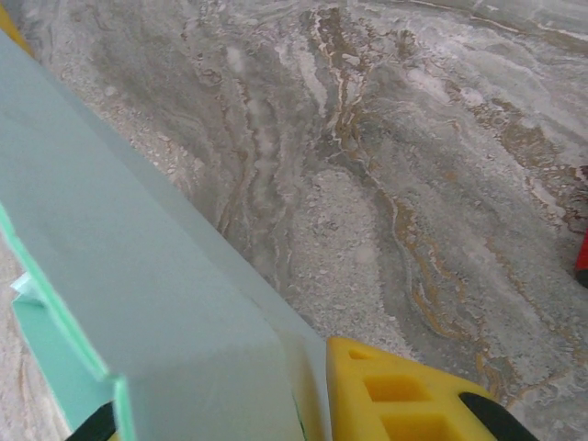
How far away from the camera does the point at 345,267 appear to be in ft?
0.702

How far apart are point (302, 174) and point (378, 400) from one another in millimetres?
186

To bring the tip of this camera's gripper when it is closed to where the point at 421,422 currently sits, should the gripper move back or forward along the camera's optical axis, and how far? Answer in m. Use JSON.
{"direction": "back", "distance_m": 0.035}

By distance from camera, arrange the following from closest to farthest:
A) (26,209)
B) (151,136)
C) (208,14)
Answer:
(26,209) → (151,136) → (208,14)

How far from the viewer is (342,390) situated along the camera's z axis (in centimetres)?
6.7

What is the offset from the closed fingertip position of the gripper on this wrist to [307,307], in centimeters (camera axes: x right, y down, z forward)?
(0.6, 1.5, 11.5)

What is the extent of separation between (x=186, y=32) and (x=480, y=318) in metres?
0.329

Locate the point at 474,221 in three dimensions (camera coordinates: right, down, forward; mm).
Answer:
(106, 1, 211)

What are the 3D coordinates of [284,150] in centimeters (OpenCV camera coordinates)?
(-0.8, -5.0, 25.5)

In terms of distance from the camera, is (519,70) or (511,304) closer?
(511,304)

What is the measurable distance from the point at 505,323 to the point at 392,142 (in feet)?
0.421

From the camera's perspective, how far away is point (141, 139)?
28.4cm

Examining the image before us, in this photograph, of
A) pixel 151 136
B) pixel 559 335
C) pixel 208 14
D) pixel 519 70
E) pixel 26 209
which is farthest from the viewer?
pixel 208 14

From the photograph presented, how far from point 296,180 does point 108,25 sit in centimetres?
27.1

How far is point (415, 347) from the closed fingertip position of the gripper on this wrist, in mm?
120

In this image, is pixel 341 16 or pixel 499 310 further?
pixel 341 16

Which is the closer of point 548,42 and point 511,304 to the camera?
point 511,304

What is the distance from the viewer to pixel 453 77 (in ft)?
0.835

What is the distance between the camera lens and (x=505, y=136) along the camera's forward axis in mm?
229

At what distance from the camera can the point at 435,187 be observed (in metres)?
0.224

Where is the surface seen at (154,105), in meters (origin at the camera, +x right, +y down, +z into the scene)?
(-0.116, -0.096, 0.296)

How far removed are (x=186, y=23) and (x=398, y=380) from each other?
1.178 ft

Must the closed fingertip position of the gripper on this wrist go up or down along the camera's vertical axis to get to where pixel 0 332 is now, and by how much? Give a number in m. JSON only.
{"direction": "down", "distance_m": 0.039}

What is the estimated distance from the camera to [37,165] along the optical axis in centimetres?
7.8

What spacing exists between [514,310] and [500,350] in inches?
0.90

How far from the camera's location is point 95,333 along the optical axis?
2.12 inches

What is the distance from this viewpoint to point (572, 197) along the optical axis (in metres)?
0.206
